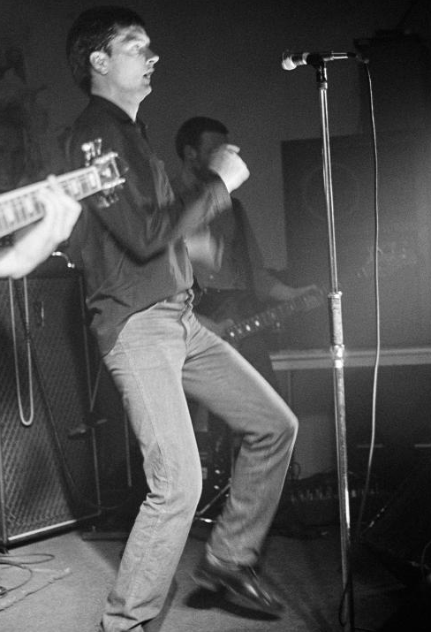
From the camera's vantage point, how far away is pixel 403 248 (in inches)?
159

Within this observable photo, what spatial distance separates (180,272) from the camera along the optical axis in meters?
2.37

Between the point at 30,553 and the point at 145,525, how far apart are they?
5.70ft

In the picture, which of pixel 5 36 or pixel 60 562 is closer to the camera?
pixel 60 562

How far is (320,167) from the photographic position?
420 cm

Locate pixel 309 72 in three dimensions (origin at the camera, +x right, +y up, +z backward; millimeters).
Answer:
(602, 1552, -5327)

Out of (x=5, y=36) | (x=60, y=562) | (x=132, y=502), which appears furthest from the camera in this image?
(x=5, y=36)

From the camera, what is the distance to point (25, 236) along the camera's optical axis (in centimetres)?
209

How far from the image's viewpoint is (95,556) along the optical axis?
3.58 meters

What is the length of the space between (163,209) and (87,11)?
0.68 m

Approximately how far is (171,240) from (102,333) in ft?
1.05

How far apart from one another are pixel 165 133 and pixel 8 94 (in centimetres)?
101

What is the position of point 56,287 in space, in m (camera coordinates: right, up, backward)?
(-0.80, 0.14, -4.17)

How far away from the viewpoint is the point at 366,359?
13.1 feet

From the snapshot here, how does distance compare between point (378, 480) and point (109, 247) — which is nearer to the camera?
point (109, 247)

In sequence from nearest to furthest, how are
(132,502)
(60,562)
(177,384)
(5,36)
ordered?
(177,384) → (60,562) → (132,502) → (5,36)

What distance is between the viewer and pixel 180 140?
15.2ft

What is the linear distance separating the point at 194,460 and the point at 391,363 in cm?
197

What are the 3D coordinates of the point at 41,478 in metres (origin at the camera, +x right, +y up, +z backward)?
(-0.84, -0.78, -4.01)

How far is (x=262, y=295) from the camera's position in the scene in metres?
4.29

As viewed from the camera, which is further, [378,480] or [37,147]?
[37,147]

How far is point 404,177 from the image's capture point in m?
4.12

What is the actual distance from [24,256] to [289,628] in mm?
1374
